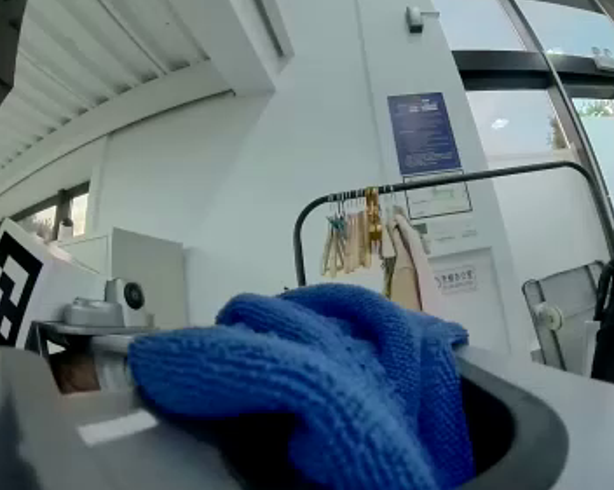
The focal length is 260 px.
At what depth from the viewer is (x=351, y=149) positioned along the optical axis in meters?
1.202

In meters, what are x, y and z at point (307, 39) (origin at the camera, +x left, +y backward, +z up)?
(0.083, -1.387, 1.239)

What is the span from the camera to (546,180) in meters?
1.151

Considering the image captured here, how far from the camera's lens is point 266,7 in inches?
43.13

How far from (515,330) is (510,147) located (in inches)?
46.42

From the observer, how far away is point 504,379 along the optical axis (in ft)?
0.194

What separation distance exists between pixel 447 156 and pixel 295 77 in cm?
95.8

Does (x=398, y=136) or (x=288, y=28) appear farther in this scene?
(x=288, y=28)

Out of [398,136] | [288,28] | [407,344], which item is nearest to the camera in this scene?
[407,344]

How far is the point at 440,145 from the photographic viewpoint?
42.07 inches

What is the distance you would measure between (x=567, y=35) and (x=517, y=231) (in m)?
2.172

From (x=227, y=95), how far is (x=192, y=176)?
0.515 metres

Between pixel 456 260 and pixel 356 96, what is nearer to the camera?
pixel 456 260

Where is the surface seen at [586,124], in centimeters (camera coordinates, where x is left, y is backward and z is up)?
(-195.1, -105.2, 87.0)

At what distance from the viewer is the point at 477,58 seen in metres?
1.276

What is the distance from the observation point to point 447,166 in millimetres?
1049

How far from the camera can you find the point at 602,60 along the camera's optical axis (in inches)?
35.68

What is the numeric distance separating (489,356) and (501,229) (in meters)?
1.187

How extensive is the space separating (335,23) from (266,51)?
21.07 inches

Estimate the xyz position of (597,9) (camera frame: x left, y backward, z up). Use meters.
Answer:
(-2.973, -1.013, 2.715)

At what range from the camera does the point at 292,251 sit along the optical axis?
4.039 feet

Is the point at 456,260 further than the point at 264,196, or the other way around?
the point at 264,196

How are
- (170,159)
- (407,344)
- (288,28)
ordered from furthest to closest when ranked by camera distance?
(170,159)
(288,28)
(407,344)
